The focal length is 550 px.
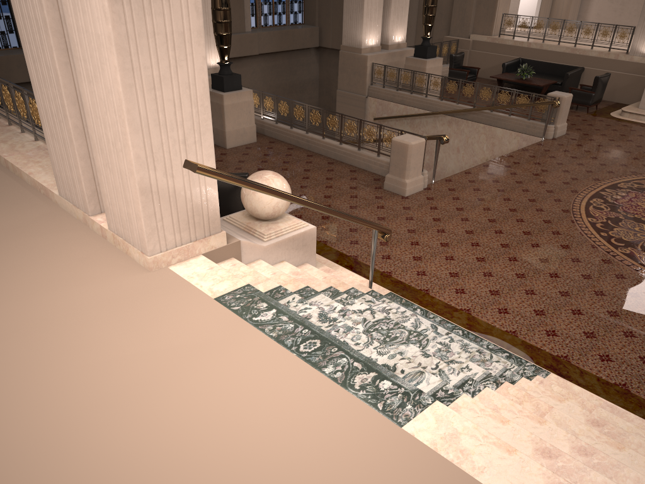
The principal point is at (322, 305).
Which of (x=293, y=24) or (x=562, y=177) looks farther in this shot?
(x=293, y=24)

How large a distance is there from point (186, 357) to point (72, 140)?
7.89ft

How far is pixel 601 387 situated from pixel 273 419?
324cm

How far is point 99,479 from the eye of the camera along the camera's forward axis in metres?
2.72

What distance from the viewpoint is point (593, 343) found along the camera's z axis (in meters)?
5.40

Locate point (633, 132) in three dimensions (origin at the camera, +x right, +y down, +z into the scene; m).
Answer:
(6.65, -3.70, 11.87)

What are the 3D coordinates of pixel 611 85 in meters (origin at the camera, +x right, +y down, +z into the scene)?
(7.40, -5.64, 14.21)

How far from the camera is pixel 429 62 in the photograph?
44.0 ft

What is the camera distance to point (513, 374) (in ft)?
14.0

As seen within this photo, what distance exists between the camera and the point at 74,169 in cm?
490

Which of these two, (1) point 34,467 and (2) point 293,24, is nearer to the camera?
(1) point 34,467

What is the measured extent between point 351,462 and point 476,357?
1981 millimetres

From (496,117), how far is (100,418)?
36.7 ft

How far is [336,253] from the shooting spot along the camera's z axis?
22.6 feet

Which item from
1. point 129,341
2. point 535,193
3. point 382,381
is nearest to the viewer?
point 382,381

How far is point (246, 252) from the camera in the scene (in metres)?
5.09

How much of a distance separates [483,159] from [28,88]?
1238cm

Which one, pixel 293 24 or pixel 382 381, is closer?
pixel 382 381

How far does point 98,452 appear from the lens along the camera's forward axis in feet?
9.42

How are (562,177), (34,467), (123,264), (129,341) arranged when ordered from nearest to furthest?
(34,467), (129,341), (123,264), (562,177)

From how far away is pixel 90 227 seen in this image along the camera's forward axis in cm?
510

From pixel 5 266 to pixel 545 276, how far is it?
5.56 m

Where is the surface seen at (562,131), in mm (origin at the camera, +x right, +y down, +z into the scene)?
(4982, -3612, 11505)
